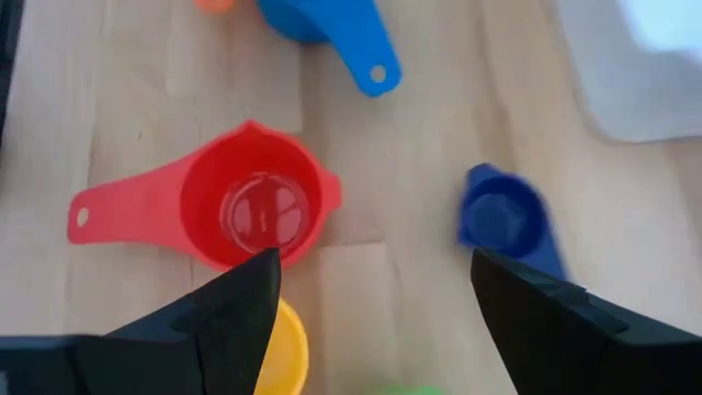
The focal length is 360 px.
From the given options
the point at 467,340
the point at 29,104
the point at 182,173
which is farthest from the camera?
the point at 29,104

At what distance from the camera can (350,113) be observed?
0.248 metres

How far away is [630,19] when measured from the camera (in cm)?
20.6

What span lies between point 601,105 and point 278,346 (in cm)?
26.0

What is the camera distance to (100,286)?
21.0cm

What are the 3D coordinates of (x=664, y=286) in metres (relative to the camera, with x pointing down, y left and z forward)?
(0.056, -0.203, 0.227)

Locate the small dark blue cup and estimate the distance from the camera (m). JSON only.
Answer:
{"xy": [499, 214], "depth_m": 0.224}

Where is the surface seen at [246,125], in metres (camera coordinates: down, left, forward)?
(-0.039, 0.055, 0.188)

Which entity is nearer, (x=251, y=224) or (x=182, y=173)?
(x=182, y=173)

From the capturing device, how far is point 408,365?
207 millimetres

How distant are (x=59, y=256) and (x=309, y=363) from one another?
0.165 metres

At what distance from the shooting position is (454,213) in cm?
23.3

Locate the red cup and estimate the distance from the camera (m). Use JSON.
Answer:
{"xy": [258, 209], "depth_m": 0.223}

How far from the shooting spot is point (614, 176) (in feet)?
0.804

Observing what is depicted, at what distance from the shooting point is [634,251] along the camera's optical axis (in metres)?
0.232

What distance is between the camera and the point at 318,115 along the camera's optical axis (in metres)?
0.247

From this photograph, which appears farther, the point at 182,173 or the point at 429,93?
the point at 429,93

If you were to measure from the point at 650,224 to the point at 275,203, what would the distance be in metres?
0.251

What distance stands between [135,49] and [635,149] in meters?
0.366
